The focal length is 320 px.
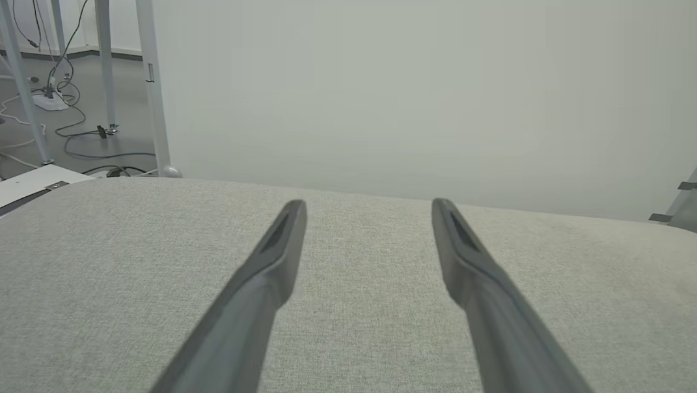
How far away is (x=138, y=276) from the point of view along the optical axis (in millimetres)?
272

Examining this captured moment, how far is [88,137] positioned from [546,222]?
1690 millimetres

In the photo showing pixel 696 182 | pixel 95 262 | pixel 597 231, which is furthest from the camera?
pixel 696 182

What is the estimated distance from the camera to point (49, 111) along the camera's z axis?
1538mm

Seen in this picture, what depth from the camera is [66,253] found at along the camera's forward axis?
0.288 meters

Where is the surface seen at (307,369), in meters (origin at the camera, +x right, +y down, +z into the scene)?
(-0.028, 0.119, 0.221)

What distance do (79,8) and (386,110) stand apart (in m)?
2.967

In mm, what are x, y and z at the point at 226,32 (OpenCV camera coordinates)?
(-215, -289, 551)

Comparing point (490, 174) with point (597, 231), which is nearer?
point (597, 231)

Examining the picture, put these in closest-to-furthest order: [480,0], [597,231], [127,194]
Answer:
[127,194], [597,231], [480,0]

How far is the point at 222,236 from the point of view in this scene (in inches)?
12.94

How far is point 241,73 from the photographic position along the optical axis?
1.926ft

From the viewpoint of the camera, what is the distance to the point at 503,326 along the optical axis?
0.208 feet

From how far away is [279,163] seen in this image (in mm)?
683

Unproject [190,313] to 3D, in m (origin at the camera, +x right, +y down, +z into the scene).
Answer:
(-0.122, 0.090, 0.247)

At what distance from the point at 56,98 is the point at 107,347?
6.512 feet

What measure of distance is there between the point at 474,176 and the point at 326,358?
1.860 feet

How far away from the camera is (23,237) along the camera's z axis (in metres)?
0.306

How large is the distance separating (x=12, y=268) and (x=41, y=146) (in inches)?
45.45

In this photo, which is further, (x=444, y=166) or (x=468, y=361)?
(x=444, y=166)

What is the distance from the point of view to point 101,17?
112.0cm

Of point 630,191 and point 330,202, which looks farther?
point 630,191

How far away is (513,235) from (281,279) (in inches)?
15.68
